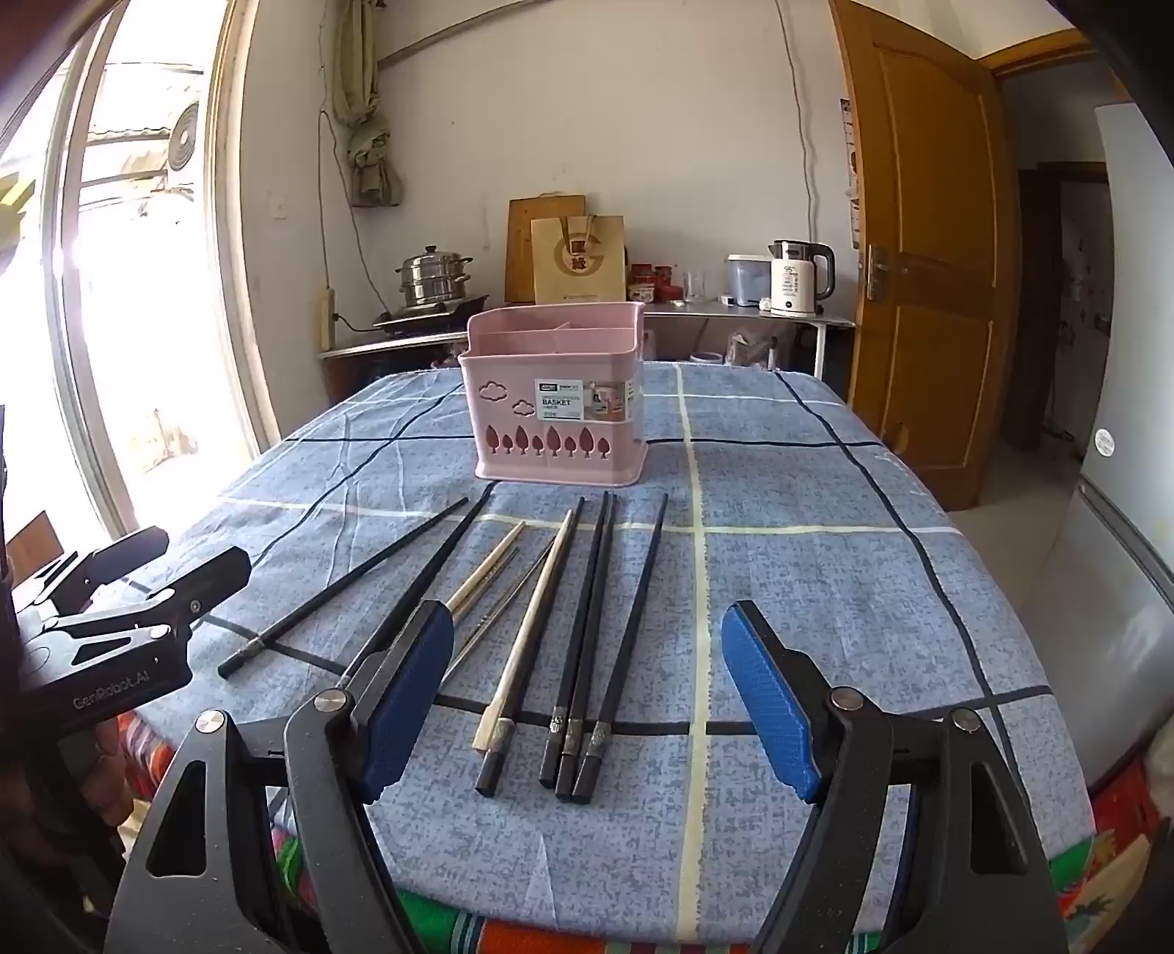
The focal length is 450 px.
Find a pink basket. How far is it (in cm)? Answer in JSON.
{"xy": [552, 376], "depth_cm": 33.7}
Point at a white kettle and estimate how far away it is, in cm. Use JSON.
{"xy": [792, 266], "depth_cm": 109.7}
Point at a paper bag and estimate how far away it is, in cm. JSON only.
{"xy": [577, 249], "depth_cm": 134.3}
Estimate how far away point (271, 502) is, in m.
0.380
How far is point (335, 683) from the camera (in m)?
0.198
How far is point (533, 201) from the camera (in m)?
1.484
